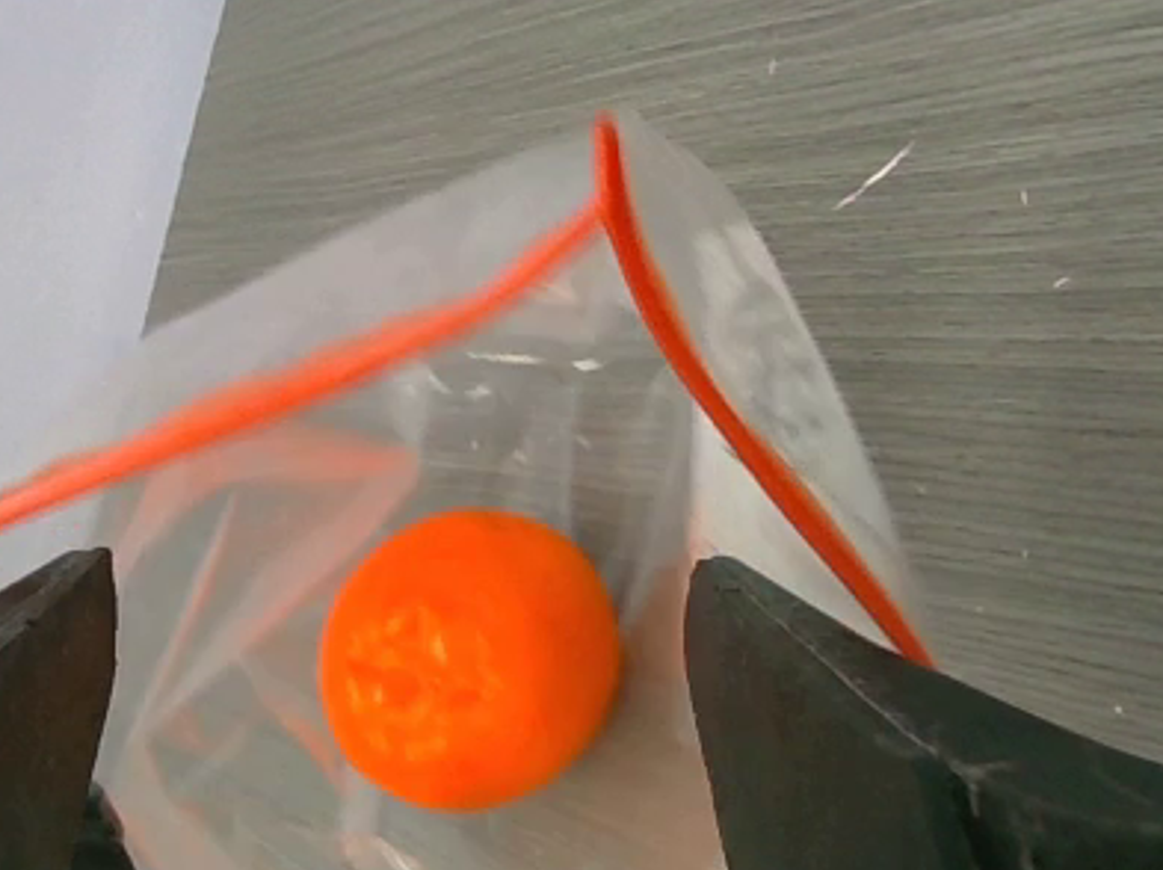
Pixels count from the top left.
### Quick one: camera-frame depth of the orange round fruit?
It's 30.3 cm away.

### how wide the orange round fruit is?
8.3 cm, roughly.

